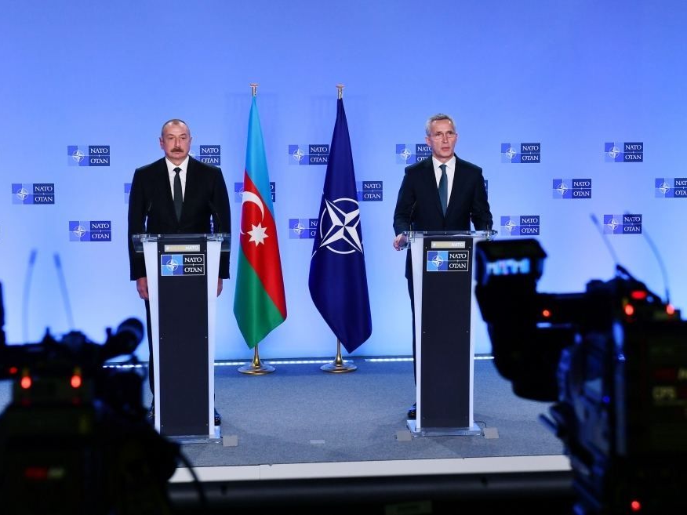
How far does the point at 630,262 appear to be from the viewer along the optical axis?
22.1 feet

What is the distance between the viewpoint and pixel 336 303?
604 centimetres

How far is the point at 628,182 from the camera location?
667 cm

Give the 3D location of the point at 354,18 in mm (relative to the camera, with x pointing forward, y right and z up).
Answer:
(6458, 92, 1935)

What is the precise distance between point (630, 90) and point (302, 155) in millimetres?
2773

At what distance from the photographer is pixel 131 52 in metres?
6.33

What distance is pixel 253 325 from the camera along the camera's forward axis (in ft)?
19.5

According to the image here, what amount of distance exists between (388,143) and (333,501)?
4.74m

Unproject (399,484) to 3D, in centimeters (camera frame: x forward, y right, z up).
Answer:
(210, 15, -60)

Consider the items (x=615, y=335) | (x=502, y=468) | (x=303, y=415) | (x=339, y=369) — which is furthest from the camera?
(x=339, y=369)

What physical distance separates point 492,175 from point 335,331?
1.87 meters

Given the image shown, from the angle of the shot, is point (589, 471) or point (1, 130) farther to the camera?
point (1, 130)

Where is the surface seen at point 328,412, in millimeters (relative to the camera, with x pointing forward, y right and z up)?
(4933, -90, -960)

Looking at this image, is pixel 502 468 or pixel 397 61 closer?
pixel 502 468

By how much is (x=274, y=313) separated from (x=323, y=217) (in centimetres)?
81

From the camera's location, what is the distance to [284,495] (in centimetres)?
207

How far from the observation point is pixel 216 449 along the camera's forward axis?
413 cm

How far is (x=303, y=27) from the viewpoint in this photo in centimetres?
644

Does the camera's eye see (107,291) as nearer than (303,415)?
No

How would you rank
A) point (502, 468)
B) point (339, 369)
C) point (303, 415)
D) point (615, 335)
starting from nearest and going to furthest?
1. point (615, 335)
2. point (502, 468)
3. point (303, 415)
4. point (339, 369)

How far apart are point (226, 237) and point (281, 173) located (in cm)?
257

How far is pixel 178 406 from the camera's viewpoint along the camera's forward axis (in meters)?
4.13

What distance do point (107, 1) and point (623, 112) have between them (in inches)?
169
